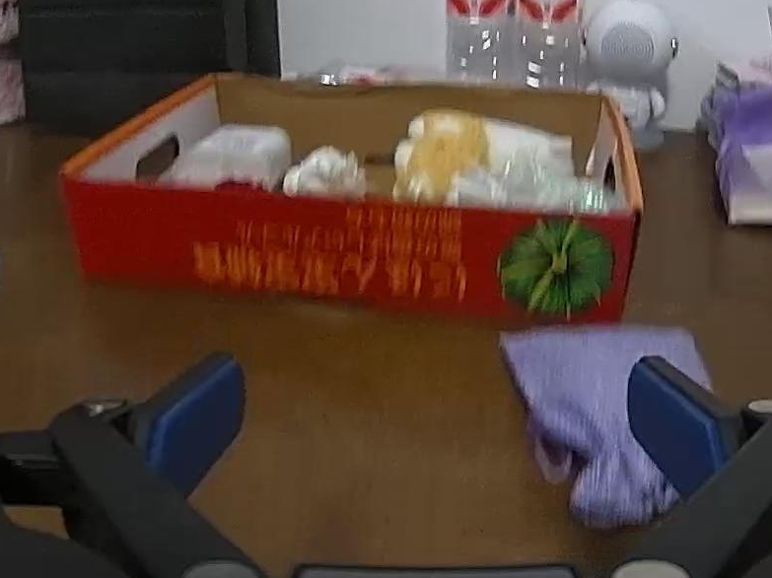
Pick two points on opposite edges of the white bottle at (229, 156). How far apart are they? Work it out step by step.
True size ~ 8.1 cm
Endpoints: (181, 154), (291, 159)
Size in pixels = sqrt((291 - 181)**2 + (159 - 154)**2) = 110 px
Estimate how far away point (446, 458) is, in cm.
29.2
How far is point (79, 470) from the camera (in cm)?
7.3
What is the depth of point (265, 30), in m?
0.70
